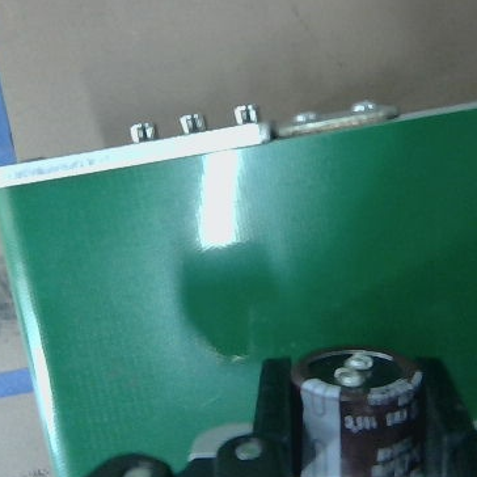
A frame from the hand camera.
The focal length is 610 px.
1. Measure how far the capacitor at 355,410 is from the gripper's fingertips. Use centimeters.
3.0
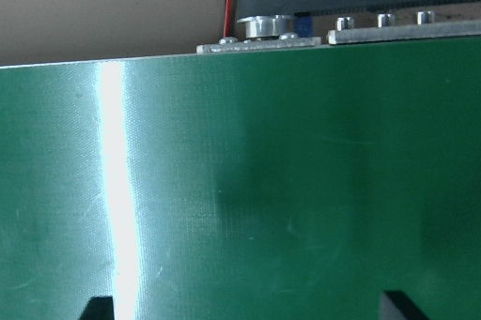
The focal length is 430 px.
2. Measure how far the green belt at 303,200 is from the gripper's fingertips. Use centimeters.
4.7
